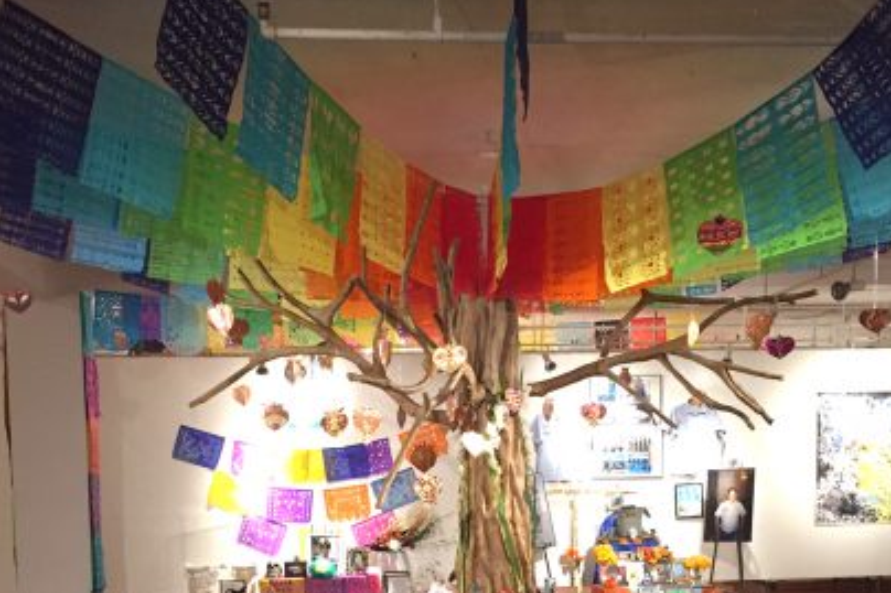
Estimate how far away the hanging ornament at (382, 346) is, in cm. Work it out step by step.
Edge pixels: (382, 326), (382, 366)
Real size: about 20.2 cm
Apparent size = 366 - 326 = 40 px
Focal length: about 1160 px
Depth = focal length * real size / apparent size = 1160 * 20.2 / 40 = 585.8 cm
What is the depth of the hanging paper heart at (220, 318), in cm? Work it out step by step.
Edge pixels: (221, 302), (221, 338)
Real size: about 20.5 cm
Apparent size = 338 - 302 = 36 px
Depth = focal length * real size / apparent size = 1160 * 20.5 / 36 = 660.6 cm
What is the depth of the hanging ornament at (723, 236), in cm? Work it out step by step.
Edge pixels: (696, 233), (743, 233)
Real size: about 20.5 cm
Apparent size = 743 - 696 = 47 px
Depth = focal length * real size / apparent size = 1160 * 20.5 / 47 = 506.0 cm
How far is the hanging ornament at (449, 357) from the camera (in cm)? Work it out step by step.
Edge pixels: (432, 358), (467, 358)
Real size: about 16.8 cm
Apparent size = 467 - 432 = 35 px
Depth = focal length * real size / apparent size = 1160 * 16.8 / 35 = 556.8 cm
